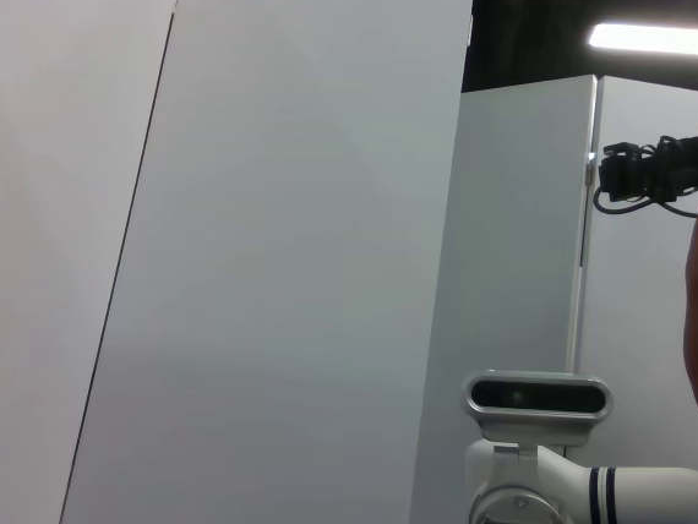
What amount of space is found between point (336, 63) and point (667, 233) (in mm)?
718

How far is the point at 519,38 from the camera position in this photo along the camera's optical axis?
13.397ft

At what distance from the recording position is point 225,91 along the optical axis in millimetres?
920

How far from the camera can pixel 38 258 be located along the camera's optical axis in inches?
28.85

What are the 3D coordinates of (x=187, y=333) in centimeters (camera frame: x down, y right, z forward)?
(8.7, -19.5, 89.8)

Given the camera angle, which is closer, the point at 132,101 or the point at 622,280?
the point at 132,101

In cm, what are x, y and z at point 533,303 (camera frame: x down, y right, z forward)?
(7.3, 32.7, 133.3)

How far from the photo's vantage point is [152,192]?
0.908 metres

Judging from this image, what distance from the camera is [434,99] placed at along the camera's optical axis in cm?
91.6

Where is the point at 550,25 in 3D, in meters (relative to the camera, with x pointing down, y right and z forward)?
(-1.268, 1.075, 4.065)

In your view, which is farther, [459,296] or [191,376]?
[459,296]

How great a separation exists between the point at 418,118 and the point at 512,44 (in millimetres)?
3383

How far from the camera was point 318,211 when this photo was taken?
2.992 feet

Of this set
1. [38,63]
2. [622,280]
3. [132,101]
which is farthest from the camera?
[622,280]

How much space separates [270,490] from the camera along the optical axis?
86.6 cm

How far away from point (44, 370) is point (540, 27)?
3.814 m

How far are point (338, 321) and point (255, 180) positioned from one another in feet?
0.659

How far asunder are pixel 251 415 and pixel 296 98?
0.389 meters

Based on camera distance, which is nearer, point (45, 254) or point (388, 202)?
point (45, 254)

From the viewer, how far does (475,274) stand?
1383mm

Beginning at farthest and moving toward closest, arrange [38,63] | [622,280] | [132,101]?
1. [622,280]
2. [132,101]
3. [38,63]

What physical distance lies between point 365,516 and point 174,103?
543 mm

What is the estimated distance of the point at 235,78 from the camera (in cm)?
92.2
